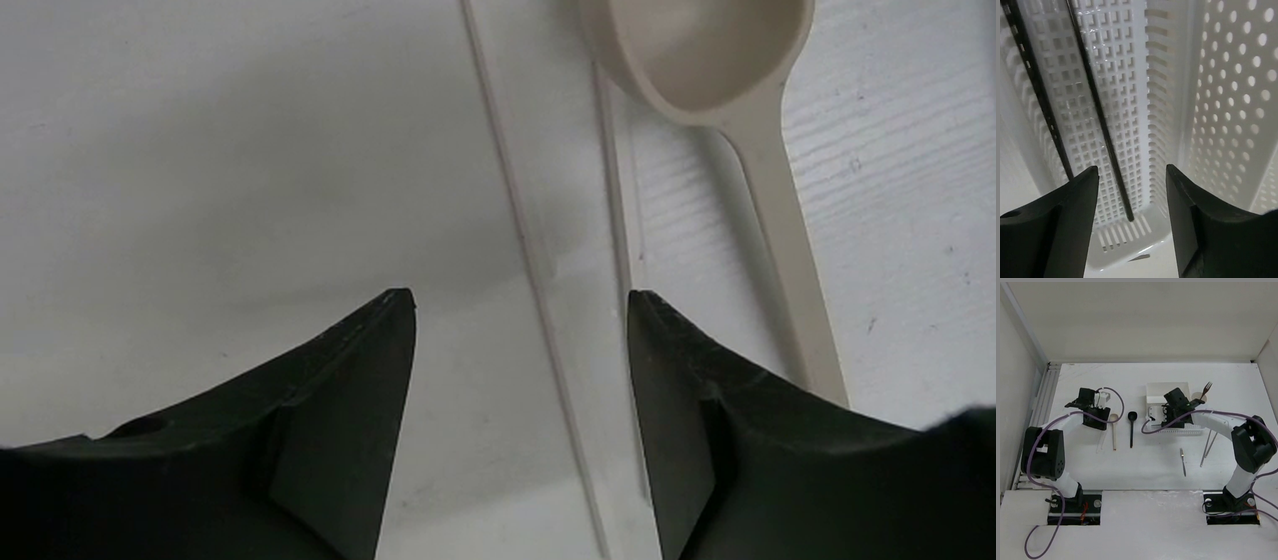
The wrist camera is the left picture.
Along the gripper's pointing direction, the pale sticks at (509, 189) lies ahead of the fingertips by 2.9 centimeters.
